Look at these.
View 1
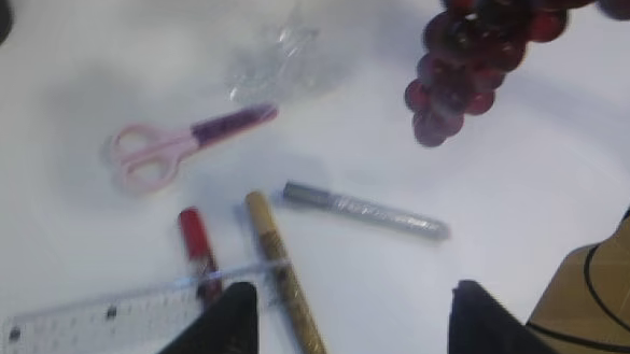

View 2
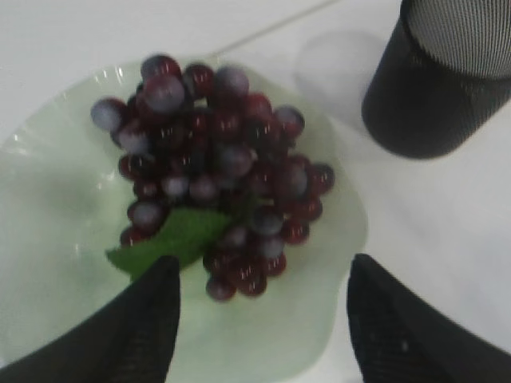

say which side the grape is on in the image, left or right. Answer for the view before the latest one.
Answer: right
